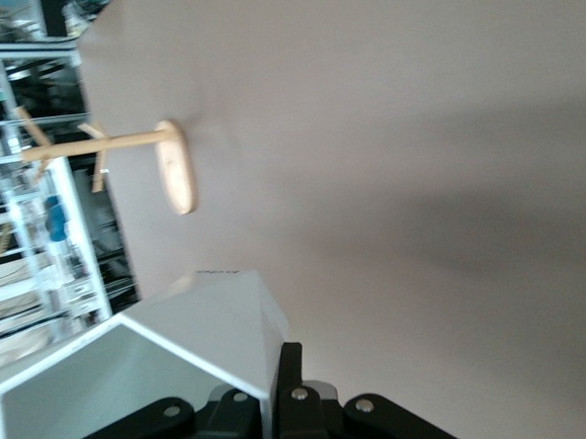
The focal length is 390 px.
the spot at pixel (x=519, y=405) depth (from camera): 15.1 inches
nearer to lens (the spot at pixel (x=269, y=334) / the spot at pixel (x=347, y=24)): the spot at pixel (x=269, y=334)
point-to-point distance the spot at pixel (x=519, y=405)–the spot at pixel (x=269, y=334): 14.2 inches
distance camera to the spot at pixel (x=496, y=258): 14.3 inches
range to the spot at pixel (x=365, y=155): 18.2 inches
